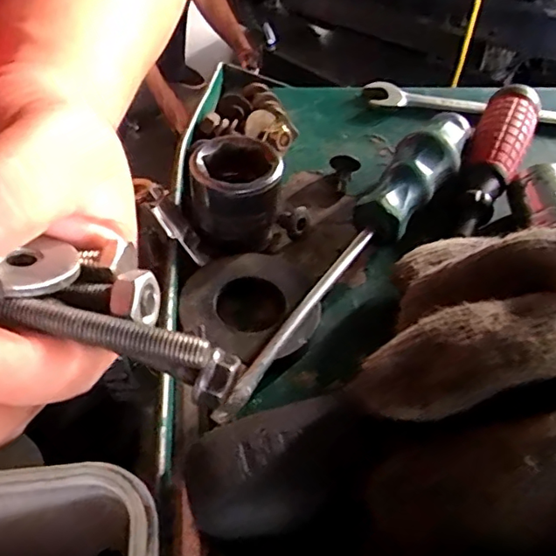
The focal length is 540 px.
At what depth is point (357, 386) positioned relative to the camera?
0.140 m

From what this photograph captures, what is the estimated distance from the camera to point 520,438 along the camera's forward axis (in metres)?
0.123

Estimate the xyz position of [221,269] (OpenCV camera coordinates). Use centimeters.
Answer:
(-2.1, -0.3, 20.1)

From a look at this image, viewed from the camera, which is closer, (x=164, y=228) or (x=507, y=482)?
(x=507, y=482)

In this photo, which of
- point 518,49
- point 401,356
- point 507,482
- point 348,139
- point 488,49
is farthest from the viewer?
point 488,49

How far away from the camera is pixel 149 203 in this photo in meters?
0.194

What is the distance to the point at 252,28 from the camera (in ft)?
5.984

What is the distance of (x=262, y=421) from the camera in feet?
0.475

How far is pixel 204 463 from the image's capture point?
0.450 feet

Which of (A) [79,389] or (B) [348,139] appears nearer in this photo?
(A) [79,389]

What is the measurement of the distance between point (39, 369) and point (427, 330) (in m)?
0.097

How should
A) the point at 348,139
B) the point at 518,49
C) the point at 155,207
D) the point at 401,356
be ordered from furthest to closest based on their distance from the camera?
the point at 518,49, the point at 348,139, the point at 155,207, the point at 401,356

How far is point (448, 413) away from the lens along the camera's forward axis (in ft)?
0.430

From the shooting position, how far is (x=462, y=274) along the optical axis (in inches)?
6.44

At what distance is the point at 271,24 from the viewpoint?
5.742 ft

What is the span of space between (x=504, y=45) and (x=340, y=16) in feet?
1.699

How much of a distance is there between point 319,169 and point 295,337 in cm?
10.8

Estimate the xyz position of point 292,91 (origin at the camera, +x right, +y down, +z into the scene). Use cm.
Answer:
(0.8, -10.5, 30.4)

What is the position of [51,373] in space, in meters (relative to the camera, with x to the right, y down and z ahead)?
(-0.055, 0.023, 0.131)

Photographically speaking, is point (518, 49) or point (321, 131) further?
point (518, 49)

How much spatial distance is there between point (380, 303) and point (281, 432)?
81 mm

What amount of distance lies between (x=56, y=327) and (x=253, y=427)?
56mm

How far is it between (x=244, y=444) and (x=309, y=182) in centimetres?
14.8
